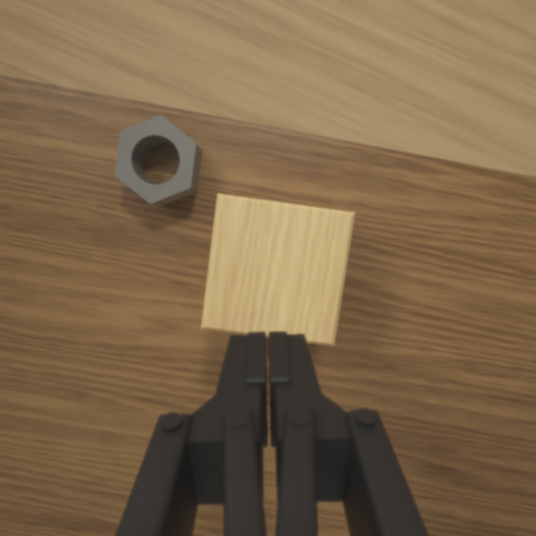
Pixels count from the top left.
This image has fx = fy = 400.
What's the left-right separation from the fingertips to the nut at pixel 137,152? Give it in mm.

66 mm left

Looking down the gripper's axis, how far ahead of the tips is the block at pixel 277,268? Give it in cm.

5.2 cm

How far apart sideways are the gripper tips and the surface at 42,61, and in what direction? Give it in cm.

12.1 cm left

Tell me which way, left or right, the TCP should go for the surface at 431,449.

right

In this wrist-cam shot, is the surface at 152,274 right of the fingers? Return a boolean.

false

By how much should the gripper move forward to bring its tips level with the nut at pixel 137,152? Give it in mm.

115 mm

